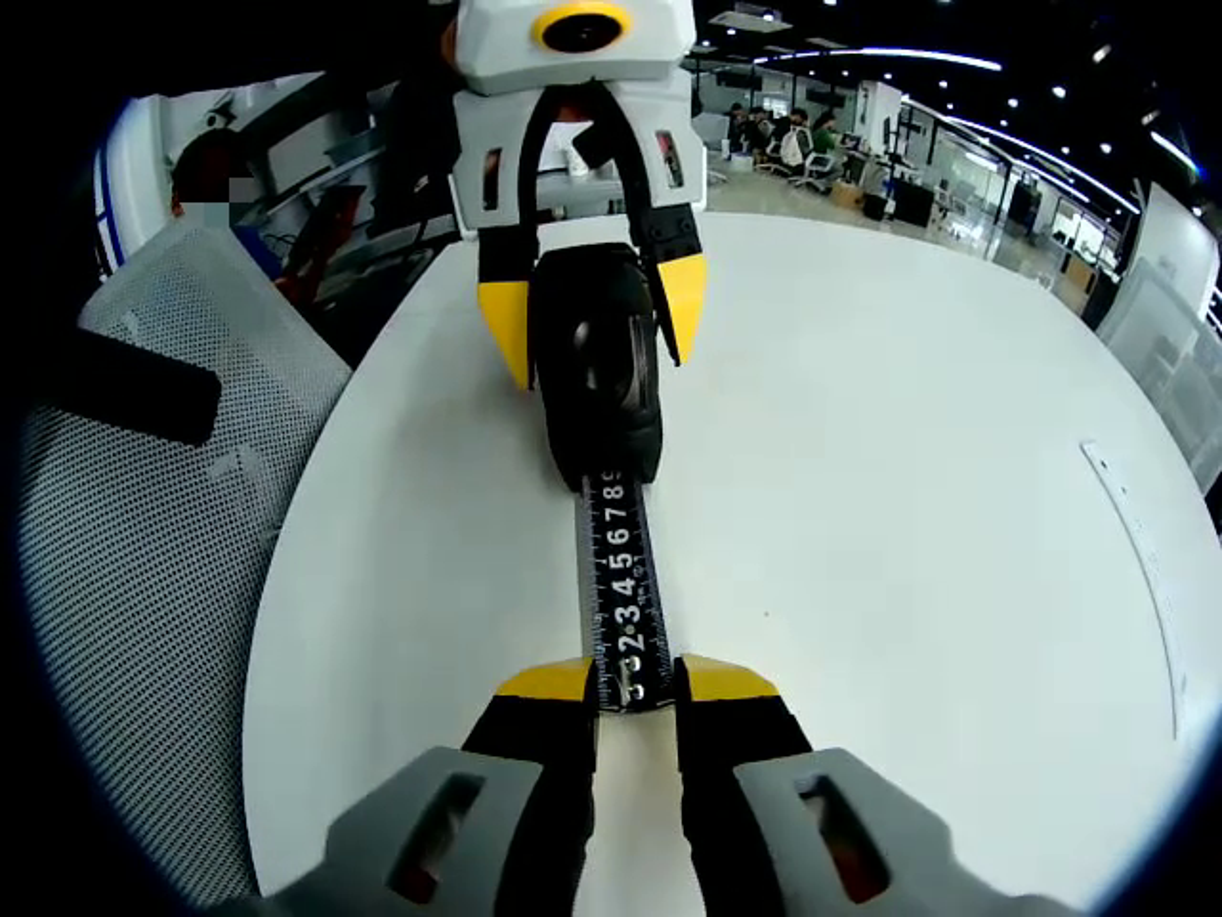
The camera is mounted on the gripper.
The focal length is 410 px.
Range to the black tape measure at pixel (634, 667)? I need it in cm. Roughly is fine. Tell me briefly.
Close to 11 cm.
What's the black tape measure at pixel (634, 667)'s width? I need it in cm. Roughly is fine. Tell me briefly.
I'd estimate 2 cm.
